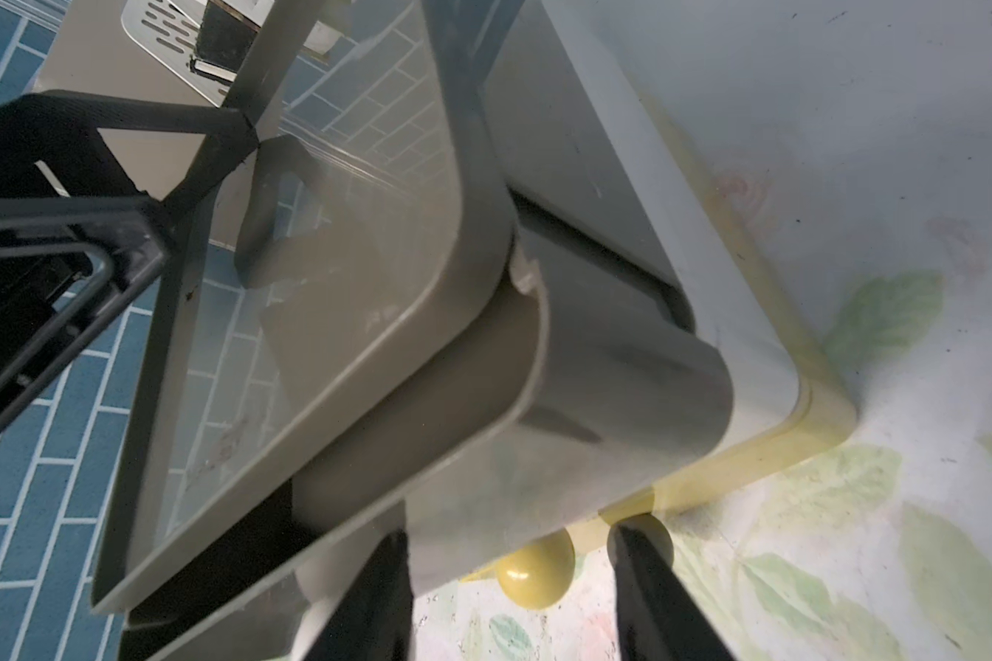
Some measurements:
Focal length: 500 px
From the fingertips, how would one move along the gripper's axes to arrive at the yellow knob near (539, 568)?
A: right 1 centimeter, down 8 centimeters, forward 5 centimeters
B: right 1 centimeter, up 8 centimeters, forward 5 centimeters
A
